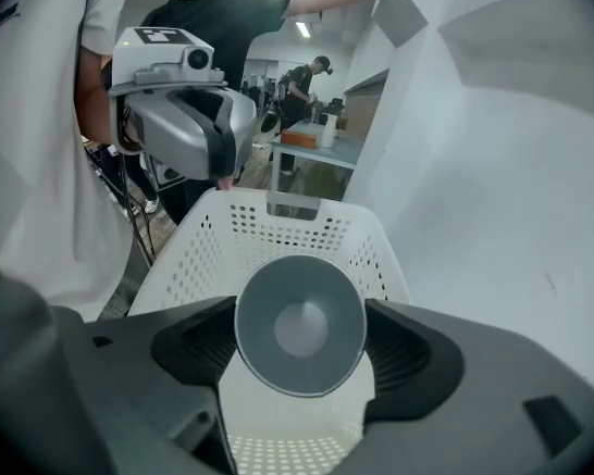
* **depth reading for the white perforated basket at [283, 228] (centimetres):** 26.9
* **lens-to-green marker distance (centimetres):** can't see any green marker
